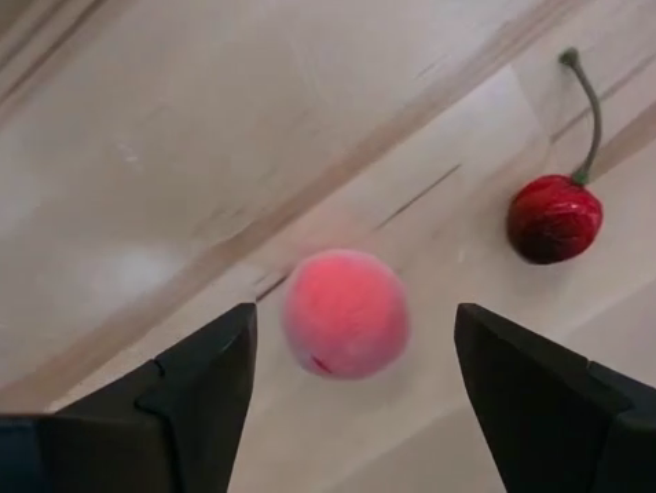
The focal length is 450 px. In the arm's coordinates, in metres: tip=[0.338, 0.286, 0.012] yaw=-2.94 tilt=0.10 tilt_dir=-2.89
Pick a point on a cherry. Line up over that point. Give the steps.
Cherry: pixel (554, 219)
Going straight down, the gripper lands at: (366, 327)
Gap right in the picture ≈ 0.050 m
Gap up in the picture ≈ 0.025 m
Picture right, in the arm's axes = (cos(yaw), sin(yaw)) = (cos(-2.94), sin(-2.94)) = (-0.980, -0.200)
Picture up, in the arm's axes = (-sin(yaw), cos(yaw)) = (0.200, -0.980)
Move = gap right × picture right + gap up × picture up = 0.050 × (-0.980, -0.200) + 0.025 × (0.200, -0.980) = (-0.044, -0.035) m
Target = tip + move = (0.338, 0.286) + (-0.044, -0.035) = (0.294, 0.251) m
Length of the move = √((-0.044)² + (-0.035)²) = 0.056 m
Lined up already (within 0.02 m)? 0.056 ≥ 0.02, so no
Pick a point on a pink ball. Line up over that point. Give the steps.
Pink ball: pixel (345, 313)
Going straight down, the gripper lands at: (366, 327)
Gap right in the picture ≈ -0.006 m
Gap up in the picture ≈ 0.006 m
Picture right, in the arm's axes = (cos(yaw), sin(yaw)) = (cos(-2.94), sin(-2.94)) = (-0.980, -0.200)
Picture up, in the arm's axes = (-sin(yaw), cos(yaw)) = (0.200, -0.980)
Move = gap right × picture right + gap up × picture up = -0.006 × (-0.980, -0.200) + 0.006 × (0.200, -0.980) = (0.007, -0.005) m
Target = tip + move = (0.338, 0.286) + (0.007, -0.005) = (0.345, 0.281) m
Length of the move = √(0.007² + (-0.005)²) = 0.009 m
Lined up already (within 0.02 m)? 0.009 < 0.02, so yes
